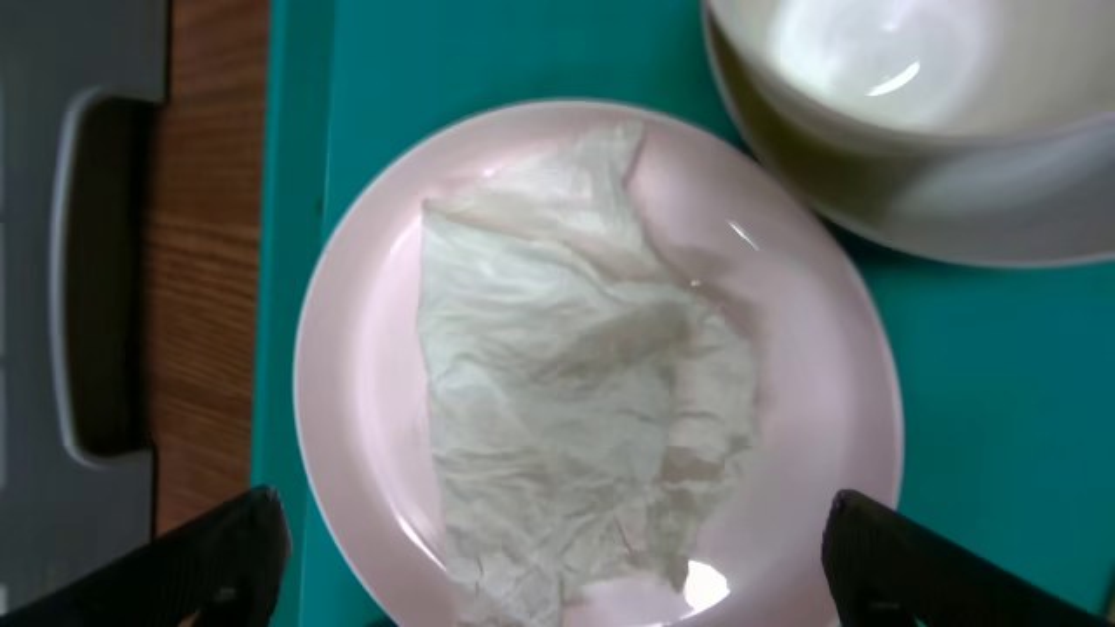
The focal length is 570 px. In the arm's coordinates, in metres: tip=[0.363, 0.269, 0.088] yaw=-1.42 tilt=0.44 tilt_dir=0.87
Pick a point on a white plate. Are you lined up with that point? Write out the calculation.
White plate: pixel (779, 272)
Going straight down, the gripper lands at: (629, 405)
Gap right in the image ≈ 0.039 m
Gap up in the image ≈ 0.040 m
Image right, in the arm's axes = (cos(yaw), sin(yaw)) = (cos(-1.42), sin(-1.42)) = (0.150, -0.989)
Image up, in the arm's axes = (-sin(yaw), cos(yaw)) = (0.989, 0.150)
Move = gap right * image right + gap up * image up = 0.039 * (0.150, -0.989) + 0.040 * (0.989, 0.150) = (0.045, -0.033) m
New position = tip + move = (0.363, 0.269) + (0.045, -0.033) = (0.408, 0.236) m
Distance to move = sqrt(0.045^2 + (-0.033)^2) = 0.056 m
Lined up (within 0.02 m)? 0.056 >= 0.02, so no
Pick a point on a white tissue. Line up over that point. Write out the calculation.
White tissue: pixel (589, 366)
Going straight down, the gripper lands at: (629, 405)
Gap right in the image ≈ -0.012 m
Gap up in the image ≈ 0.011 m
Image right, in the arm's axes = (cos(yaw), sin(yaw)) = (cos(-1.42), sin(-1.42)) = (0.150, -0.989)
Image up, in the arm's axes = (-sin(yaw), cos(yaw)) = (0.989, 0.150)
Move = gap right * image right + gap up * image up = -0.012 * (0.150, -0.989) + 0.011 * (0.989, 0.150) = (0.009, 0.014) m
New position = tip + move = (0.363, 0.269) + (0.009, 0.014) = (0.372, 0.283) m
Distance to move = sqrt(0.009^2 + 0.014^2) = 0.017 m
Lined up to begin with (within 0.02 m)? 0.017 < 0.02, so yes
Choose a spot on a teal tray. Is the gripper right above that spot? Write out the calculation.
Teal tray: pixel (389, 68)
Going straight down, the gripper lands at: (629, 405)
Gap right in the image ≈ -0.091 m
Gap up in the image ≈ 0.109 m
Image right, in the arm's axes = (cos(yaw), sin(yaw)) = (cos(-1.42), sin(-1.42)) = (0.150, -0.989)
Image up, in the arm's axes = (-sin(yaw), cos(yaw)) = (0.989, 0.150)
Move = gap right * image right + gap up * image up = -0.091 * (0.150, -0.989) + 0.109 * (0.989, 0.150) = (0.094, 0.106) m
New position = tip + move = (0.363, 0.269) + (0.094, 0.106) = (0.457, 0.375) m
Distance to move = sqrt(0.094^2 + 0.106^2) = 0.142 m
Lined up (within 0.02 m)? 0.142 >= 0.02, so no
